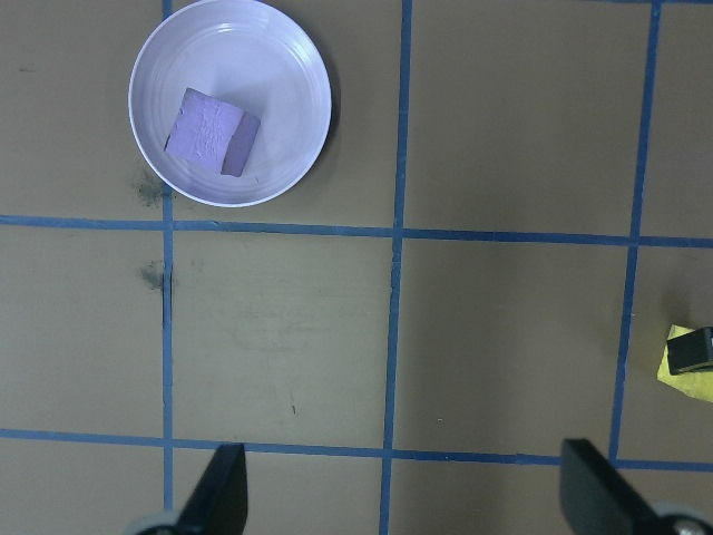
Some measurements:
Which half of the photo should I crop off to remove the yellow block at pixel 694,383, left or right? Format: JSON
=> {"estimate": "right"}
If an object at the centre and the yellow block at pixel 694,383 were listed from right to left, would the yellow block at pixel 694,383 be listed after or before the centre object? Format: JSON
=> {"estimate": "before"}
